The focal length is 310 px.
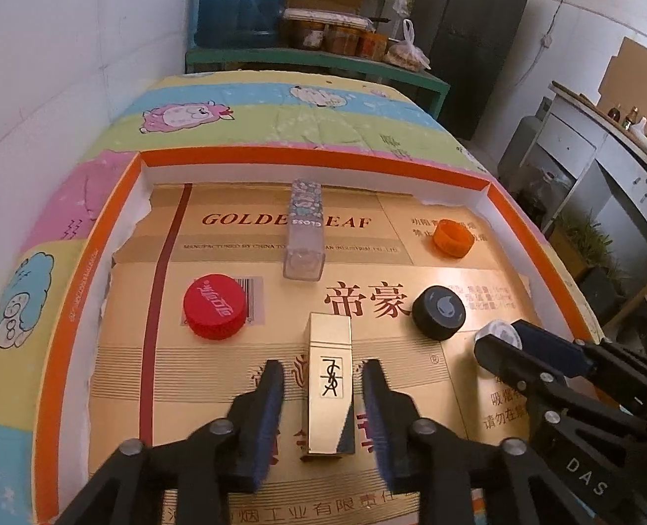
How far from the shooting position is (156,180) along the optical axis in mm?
198

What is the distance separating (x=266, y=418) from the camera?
0.272 feet

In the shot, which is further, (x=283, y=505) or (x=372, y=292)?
(x=372, y=292)

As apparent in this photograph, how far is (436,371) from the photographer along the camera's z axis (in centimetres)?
14.2

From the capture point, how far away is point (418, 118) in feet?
1.482

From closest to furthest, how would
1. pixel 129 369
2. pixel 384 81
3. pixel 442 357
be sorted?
1. pixel 129 369
2. pixel 442 357
3. pixel 384 81

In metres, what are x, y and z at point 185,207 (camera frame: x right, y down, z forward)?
(-0.094, -0.039, 0.192)

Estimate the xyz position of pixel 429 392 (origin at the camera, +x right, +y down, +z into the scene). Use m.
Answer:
(0.052, 0.063, 0.134)

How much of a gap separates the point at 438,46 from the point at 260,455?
2050 millimetres

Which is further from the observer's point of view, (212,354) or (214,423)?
(212,354)

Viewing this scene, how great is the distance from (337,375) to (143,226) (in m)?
0.153

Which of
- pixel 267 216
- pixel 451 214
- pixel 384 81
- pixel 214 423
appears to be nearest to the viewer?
pixel 214 423

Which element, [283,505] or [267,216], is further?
[267,216]

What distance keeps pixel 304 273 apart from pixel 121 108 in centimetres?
40.1

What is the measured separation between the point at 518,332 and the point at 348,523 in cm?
14.2

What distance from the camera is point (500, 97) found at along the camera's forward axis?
169.4 centimetres

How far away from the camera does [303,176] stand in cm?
22.3

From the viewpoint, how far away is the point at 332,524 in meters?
0.087

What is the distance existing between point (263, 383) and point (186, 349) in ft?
0.163

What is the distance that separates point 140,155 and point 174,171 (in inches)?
1.18

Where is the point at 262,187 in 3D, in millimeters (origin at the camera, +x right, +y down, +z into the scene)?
(-45, -56, 217)

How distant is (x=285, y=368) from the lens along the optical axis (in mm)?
129

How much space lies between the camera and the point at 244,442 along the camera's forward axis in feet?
0.233
